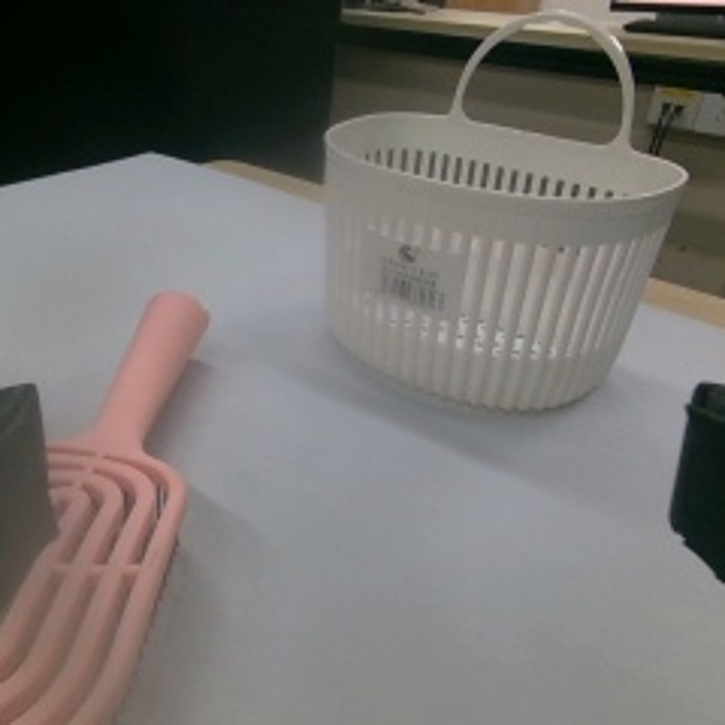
Query: Was the camera aimed too far left to have the brush near (104, 499) centred?
Result: no
Query: To lose sight of the brush near (104, 499) as quickly as possible by panning, which way should the camera go, left or right?
Result: right
